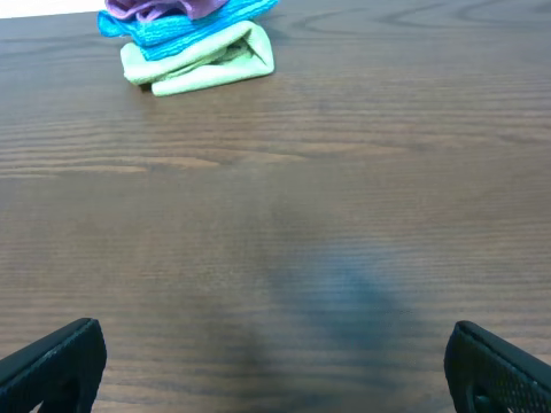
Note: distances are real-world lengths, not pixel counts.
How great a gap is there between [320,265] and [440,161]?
14.1cm

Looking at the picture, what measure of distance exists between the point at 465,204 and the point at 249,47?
0.260m

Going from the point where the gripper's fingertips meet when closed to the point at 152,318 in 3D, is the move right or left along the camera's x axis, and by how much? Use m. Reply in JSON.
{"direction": "left", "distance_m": 0.074}

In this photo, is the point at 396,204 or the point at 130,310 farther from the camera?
the point at 396,204

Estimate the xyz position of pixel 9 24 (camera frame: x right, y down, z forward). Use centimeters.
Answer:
(-38.7, -26.5, 53.3)

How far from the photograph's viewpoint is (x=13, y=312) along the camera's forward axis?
0.775 ft

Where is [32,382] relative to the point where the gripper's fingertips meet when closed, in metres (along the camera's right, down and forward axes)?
(-0.043, -0.001, -0.027)

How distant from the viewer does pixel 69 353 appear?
8.0 centimetres

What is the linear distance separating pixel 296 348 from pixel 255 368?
0.026m

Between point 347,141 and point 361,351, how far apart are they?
18.1cm

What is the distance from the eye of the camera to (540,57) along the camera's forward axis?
1.307ft

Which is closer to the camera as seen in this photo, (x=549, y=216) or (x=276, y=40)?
(x=549, y=216)

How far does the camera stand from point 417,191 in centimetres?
28.6

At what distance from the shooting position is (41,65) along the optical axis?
447 mm

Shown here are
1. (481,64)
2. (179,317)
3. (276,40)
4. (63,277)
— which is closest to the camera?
(179,317)

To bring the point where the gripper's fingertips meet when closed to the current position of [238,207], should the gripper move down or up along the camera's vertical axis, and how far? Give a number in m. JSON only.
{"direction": "up", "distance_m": 0.033}

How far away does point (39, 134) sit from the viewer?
1.169 feet

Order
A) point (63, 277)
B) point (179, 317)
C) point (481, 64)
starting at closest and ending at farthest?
point (179, 317), point (63, 277), point (481, 64)

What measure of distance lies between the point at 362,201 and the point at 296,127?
10.2cm

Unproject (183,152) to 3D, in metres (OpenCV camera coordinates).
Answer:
(-0.082, -0.048, 0.329)

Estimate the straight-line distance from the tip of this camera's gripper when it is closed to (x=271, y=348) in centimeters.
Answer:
12.8

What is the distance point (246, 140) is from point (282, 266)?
0.135m

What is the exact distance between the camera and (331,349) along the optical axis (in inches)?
8.34

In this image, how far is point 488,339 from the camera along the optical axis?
0.081m

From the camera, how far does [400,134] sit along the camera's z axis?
0.328 m

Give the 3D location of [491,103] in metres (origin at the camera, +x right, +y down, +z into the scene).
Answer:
(0.204, -0.097, 0.351)

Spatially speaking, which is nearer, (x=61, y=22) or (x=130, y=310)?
(x=130, y=310)
